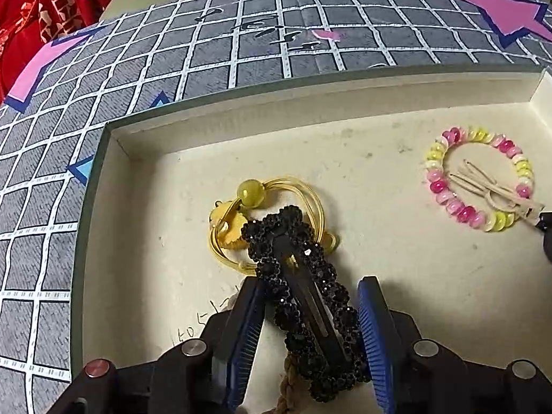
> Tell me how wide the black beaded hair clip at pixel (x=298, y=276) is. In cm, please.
About 2.9 centimeters
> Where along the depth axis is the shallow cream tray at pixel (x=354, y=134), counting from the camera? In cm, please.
About 18.0 centimeters
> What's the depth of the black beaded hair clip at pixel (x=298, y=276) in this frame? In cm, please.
About 12.3 centimeters
